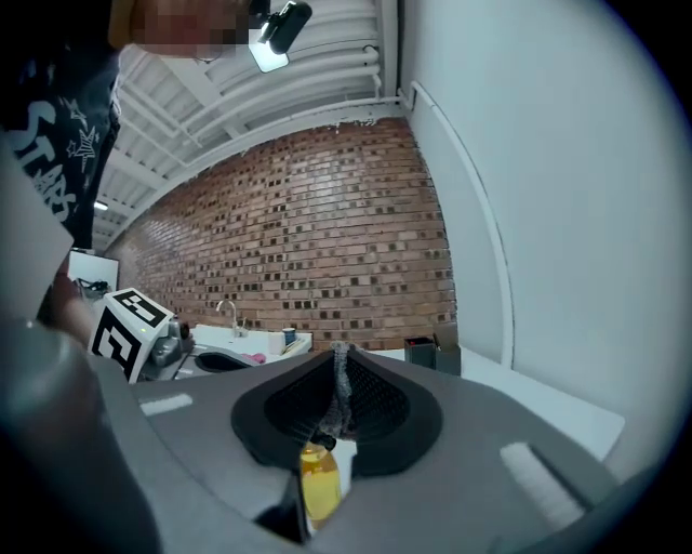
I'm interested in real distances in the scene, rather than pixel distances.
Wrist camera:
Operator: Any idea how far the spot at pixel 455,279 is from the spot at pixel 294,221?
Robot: 989 mm.
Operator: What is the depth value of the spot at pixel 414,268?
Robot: 828 mm.
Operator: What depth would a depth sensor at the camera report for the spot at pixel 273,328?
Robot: 907 mm.
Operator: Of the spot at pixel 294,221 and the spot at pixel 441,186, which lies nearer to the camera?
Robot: The spot at pixel 441,186.
